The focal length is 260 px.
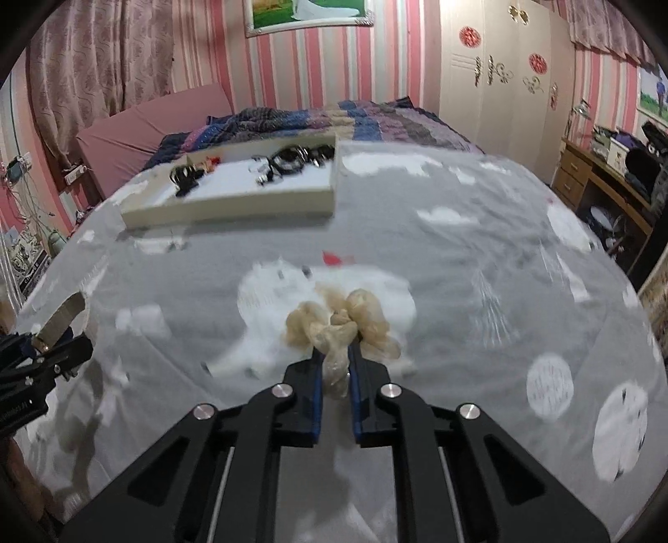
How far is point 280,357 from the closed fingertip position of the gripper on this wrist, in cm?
6.1

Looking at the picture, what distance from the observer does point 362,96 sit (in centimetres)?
229.0

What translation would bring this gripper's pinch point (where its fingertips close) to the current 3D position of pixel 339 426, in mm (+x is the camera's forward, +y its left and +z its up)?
(7, -2, -55)

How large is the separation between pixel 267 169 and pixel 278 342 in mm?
328

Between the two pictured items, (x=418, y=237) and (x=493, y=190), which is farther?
(x=493, y=190)

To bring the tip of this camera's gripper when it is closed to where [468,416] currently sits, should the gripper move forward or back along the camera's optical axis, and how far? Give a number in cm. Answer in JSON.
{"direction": "back", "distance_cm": 7.0}

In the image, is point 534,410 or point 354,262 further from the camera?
point 354,262

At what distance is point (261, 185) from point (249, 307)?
229mm

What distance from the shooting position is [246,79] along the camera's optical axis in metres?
2.155

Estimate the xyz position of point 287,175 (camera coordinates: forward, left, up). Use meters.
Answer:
(0.381, 0.074, 0.157)

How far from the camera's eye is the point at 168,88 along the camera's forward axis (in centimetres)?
143.8

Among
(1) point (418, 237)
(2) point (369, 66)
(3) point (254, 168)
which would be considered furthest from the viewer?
(2) point (369, 66)

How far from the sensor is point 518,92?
58.19 inches

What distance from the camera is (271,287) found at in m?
0.218

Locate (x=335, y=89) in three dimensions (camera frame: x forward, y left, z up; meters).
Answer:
(2.255, -0.007, 1.996)

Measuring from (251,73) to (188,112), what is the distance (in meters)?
0.959

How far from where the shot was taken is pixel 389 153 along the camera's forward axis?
44.7 centimetres

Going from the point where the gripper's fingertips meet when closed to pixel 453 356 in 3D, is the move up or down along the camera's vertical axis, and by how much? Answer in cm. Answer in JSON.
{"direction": "down", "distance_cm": 2.2}

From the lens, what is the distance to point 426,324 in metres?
0.185

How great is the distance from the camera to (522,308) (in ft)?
0.611

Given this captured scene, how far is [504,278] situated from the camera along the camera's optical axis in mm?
213

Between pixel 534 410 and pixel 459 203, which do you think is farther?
pixel 459 203

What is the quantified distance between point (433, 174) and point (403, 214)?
14.4 centimetres

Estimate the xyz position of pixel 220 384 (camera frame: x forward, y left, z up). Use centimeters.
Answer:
(15.5, 7.9, -7.6)

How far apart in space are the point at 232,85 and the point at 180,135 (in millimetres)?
1465

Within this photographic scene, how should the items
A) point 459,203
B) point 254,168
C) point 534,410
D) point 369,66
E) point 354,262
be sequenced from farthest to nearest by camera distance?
point 369,66 > point 254,168 > point 459,203 > point 354,262 > point 534,410

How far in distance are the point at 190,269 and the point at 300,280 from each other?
0.401ft
